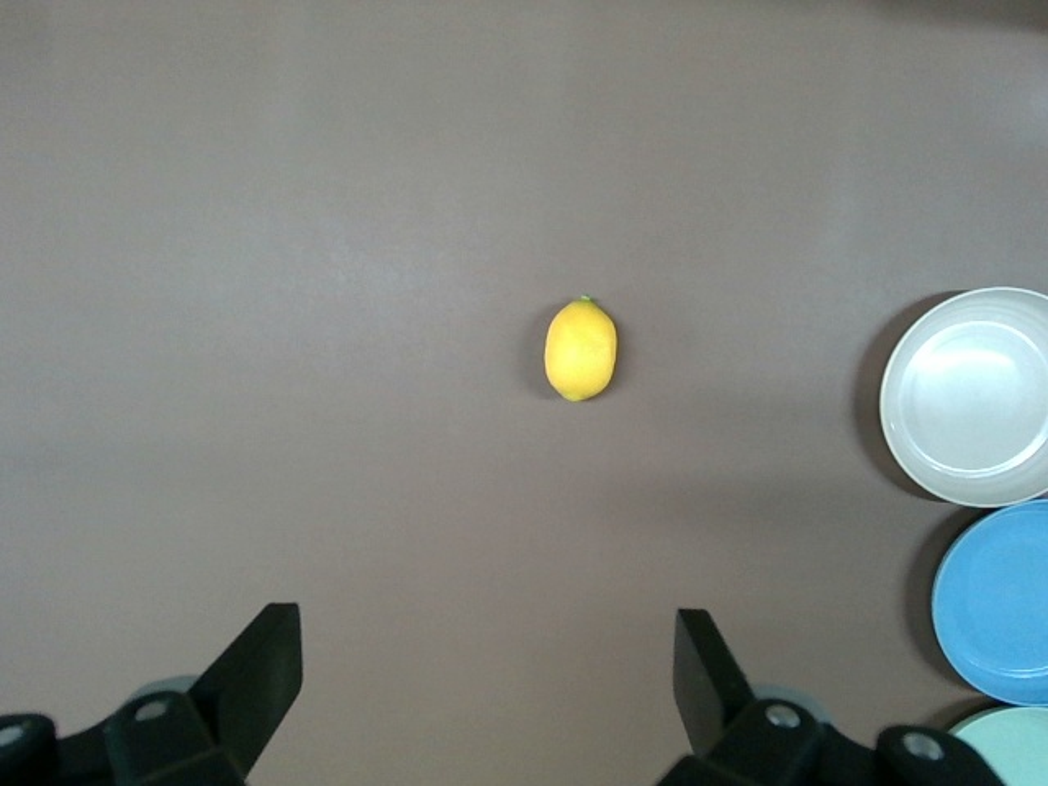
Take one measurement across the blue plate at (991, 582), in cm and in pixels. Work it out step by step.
Physical span ~ 17.3 cm
Edges: (989, 514), (989, 695)
Span in pixels = 695 - 514 = 181 px
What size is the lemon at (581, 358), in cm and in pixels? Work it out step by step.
Physical span ~ 8.9 cm
Edges: (581, 298), (581, 400)
Span in pixels = 400 - 298 = 102 px
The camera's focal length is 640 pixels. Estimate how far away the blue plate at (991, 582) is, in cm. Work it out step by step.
Depth = focal length * physical span / span in pixels = 640 * 17.3 / 181 = 61.2 cm
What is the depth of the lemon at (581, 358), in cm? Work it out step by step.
Depth = focal length * physical span / span in pixels = 640 * 8.9 / 102 = 55.8 cm
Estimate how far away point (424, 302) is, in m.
0.600
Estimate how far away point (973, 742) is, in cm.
60.5
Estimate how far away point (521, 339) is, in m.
0.600
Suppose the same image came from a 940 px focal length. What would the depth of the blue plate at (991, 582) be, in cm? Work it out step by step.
Depth = focal length * physical span / span in pixels = 940 * 17.3 / 181 = 89.8 cm
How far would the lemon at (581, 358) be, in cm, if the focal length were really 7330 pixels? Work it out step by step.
Depth = focal length * physical span / span in pixels = 7330 * 8.9 / 102 = 639.6 cm
